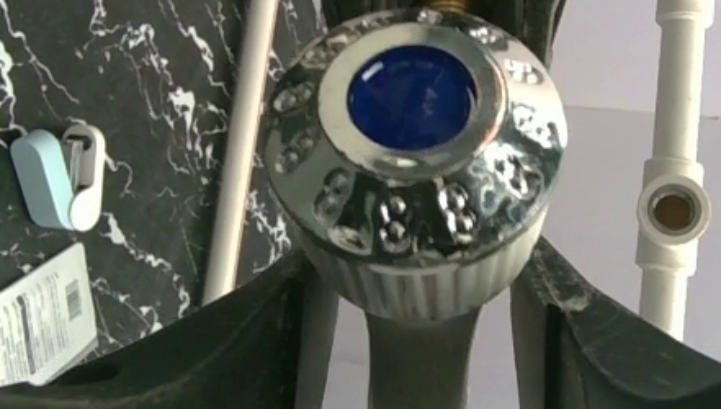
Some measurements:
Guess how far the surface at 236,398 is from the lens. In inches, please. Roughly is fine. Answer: around 3 inches
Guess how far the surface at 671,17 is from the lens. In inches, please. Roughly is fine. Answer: around 15 inches
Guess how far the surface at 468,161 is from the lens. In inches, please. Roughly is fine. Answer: around 3 inches
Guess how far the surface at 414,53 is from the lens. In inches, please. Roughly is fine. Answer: around 4 inches
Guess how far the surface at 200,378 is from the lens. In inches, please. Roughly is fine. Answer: around 3 inches
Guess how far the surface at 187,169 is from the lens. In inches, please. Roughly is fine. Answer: around 25 inches
